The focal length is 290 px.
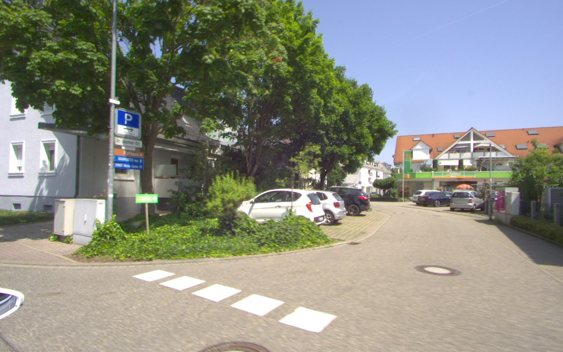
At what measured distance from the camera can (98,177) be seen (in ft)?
44.5

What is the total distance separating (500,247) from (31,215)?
52.5 ft

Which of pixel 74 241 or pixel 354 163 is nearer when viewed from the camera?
pixel 74 241

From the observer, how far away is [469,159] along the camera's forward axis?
153 ft

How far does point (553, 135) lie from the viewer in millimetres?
46365

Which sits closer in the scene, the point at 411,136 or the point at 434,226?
the point at 434,226

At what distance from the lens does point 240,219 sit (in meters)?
7.97

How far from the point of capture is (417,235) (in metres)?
10.1

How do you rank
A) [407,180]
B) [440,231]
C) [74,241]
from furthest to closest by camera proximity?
1. [407,180]
2. [440,231]
3. [74,241]

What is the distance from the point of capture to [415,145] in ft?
165

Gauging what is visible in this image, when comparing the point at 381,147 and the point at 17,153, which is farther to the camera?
the point at 381,147

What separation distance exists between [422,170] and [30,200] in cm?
4366

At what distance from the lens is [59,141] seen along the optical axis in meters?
13.4

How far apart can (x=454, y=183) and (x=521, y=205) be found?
33.6 m

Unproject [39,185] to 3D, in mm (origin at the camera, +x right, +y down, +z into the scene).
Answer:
(-11301, 416, 13779)

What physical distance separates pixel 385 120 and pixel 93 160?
2067cm

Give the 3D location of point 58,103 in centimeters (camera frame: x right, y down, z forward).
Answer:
(-645, -202, 858)

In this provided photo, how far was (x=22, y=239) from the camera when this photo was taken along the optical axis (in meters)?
7.83

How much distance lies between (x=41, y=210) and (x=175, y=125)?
316 inches

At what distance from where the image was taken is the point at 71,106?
7.66 metres

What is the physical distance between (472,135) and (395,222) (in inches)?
1637

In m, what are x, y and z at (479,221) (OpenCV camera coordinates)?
(10.61, 2.36, 15.58)

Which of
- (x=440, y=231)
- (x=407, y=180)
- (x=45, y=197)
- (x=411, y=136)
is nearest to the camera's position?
(x=440, y=231)
